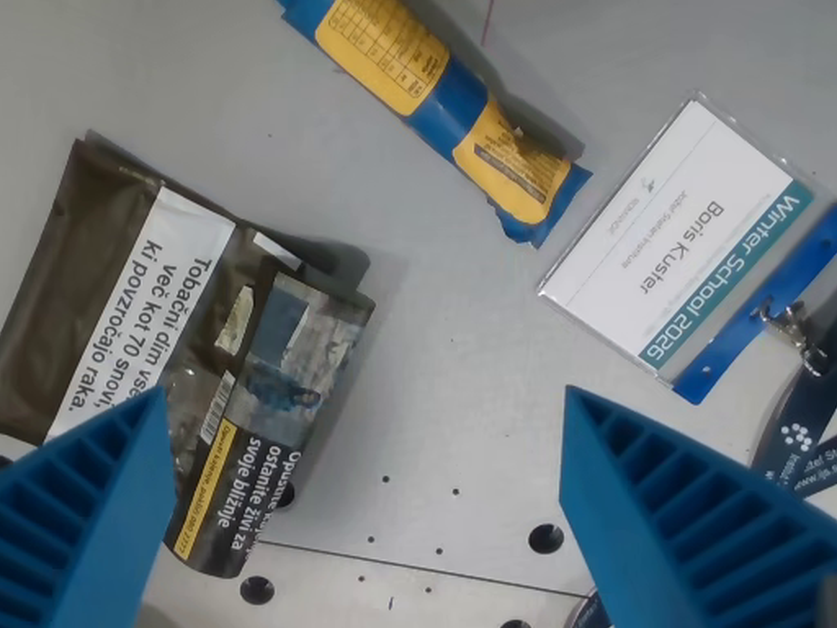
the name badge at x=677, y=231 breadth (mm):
105
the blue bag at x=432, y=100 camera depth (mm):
387
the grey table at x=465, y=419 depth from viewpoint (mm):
481
